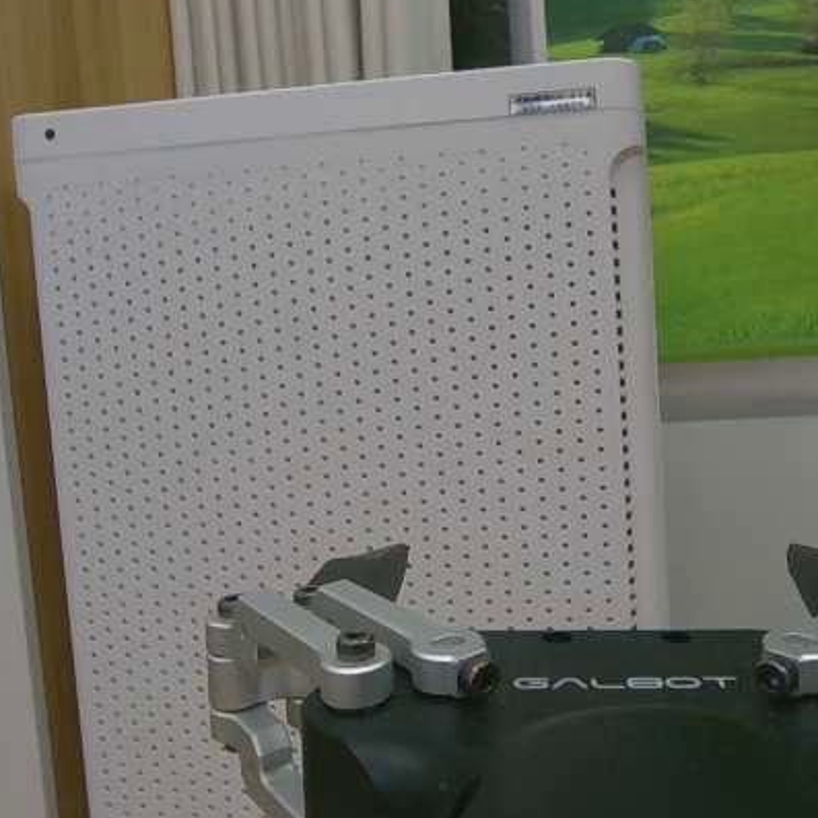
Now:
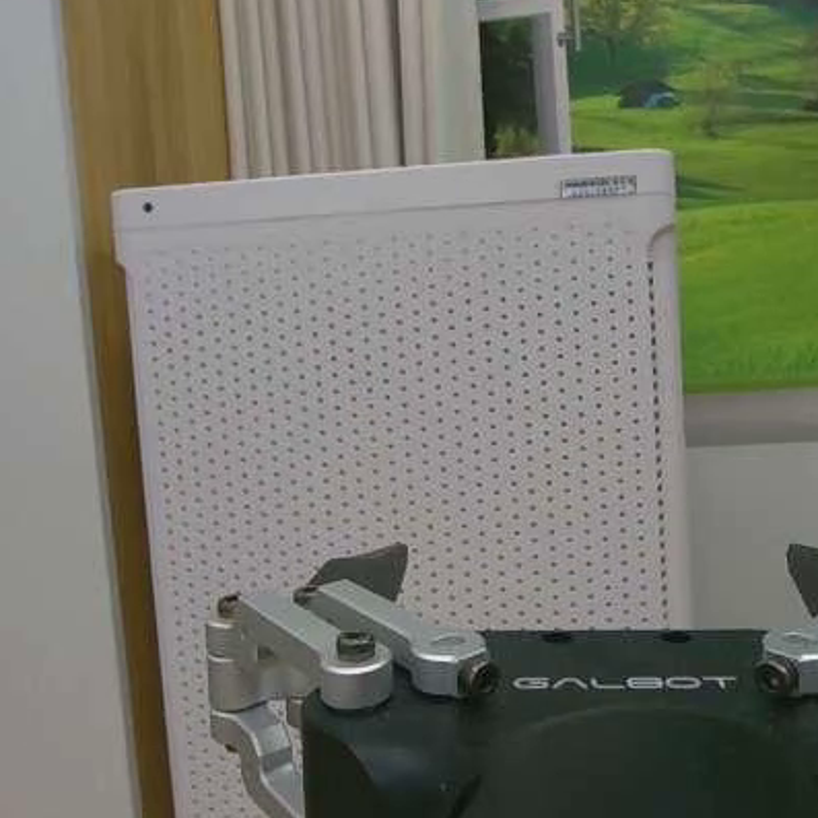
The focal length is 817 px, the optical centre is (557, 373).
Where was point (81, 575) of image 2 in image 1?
out of view
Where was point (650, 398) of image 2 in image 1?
[613, 345]
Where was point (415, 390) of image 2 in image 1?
[347, 338]
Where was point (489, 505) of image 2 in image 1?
[431, 469]
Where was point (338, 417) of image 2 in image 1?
[262, 369]
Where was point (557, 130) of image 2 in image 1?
hidden
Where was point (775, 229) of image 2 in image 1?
[770, 183]
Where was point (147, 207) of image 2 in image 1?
[49, 133]
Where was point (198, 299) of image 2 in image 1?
[107, 237]
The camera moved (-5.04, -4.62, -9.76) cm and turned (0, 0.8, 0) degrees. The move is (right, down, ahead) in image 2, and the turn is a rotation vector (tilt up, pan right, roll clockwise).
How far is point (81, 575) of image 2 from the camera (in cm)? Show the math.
In image 1: out of view, so can't triangulate
Depth ≈ 86.8 cm
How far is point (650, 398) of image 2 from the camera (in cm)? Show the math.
In image 1: (613, 345)
Lens distortion: small
Without the rotation = (613, 345) rotated by (0, -0.8, 0) degrees = (602, 345)
Disparity in y = 345 - 398 = -53 px
Pixels from centre = 345 - 373 = -28 px
Depth = (focal length * move down - pixels from centre * move ahead) / disparity = (817 * (-4.62) - (-28) * (-9.76)) / (-53) = (-3774.54 - 273.28) / (-53) = -4047.82 / (-53) = 76.4 cm
